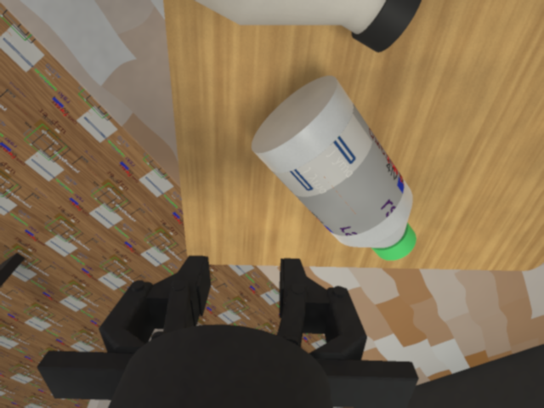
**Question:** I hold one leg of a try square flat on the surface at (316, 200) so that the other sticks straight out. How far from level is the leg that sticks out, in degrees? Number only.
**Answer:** 56

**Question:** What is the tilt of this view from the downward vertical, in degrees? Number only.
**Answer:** 34

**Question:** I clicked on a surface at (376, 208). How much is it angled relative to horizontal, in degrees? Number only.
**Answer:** 15

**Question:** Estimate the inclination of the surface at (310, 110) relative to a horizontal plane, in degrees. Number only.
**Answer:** 90

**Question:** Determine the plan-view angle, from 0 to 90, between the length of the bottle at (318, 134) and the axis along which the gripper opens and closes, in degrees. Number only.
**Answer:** 49

